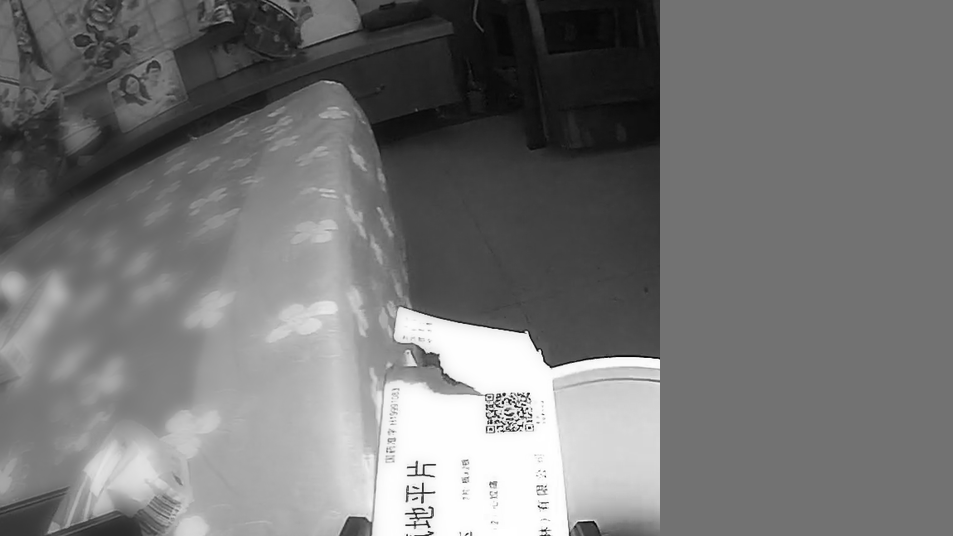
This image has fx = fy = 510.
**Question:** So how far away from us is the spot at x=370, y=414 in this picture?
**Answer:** 26.0 cm

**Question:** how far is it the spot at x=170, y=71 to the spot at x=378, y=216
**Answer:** 132.8 cm

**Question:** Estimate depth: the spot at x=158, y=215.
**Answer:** 56.9 cm

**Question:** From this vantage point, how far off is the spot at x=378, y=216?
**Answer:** 58.3 cm

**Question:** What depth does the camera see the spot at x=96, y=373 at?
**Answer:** 34.9 cm

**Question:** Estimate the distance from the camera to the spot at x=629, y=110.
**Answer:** 118.5 cm

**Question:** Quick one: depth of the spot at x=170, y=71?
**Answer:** 158.4 cm

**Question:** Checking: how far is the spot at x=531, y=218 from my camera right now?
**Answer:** 108.7 cm

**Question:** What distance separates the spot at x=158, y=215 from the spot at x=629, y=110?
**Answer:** 122.0 cm

